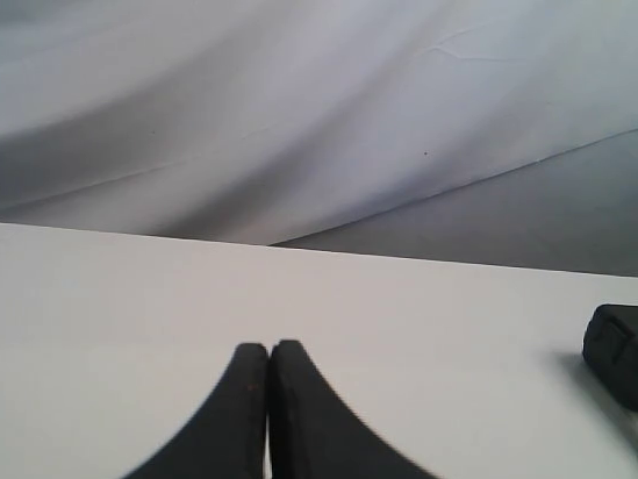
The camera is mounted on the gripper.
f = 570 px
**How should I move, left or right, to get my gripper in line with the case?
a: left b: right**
b

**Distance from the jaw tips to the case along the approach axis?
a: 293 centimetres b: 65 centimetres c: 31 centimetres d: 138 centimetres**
c

